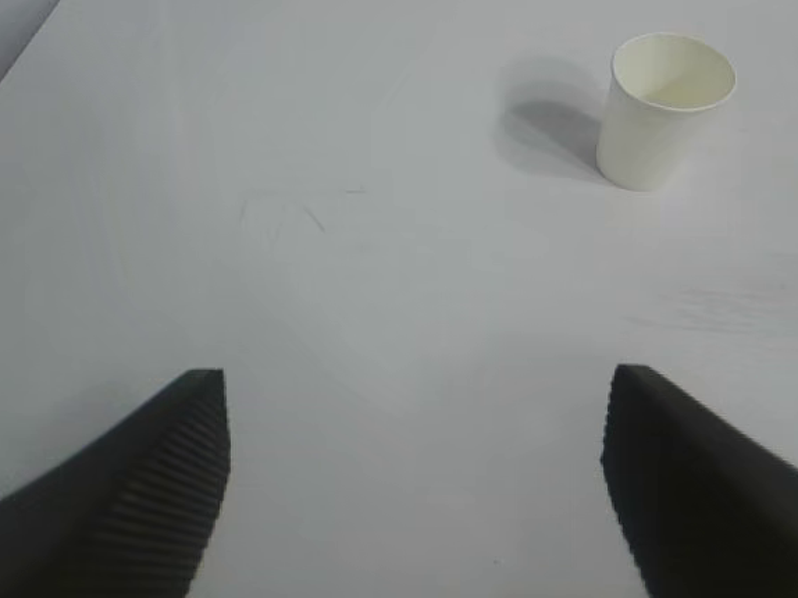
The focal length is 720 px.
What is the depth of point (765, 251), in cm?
44.9
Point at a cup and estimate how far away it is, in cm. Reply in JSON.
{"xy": [670, 79], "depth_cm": 46.5}
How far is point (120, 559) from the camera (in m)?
0.082
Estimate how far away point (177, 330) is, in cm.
40.8
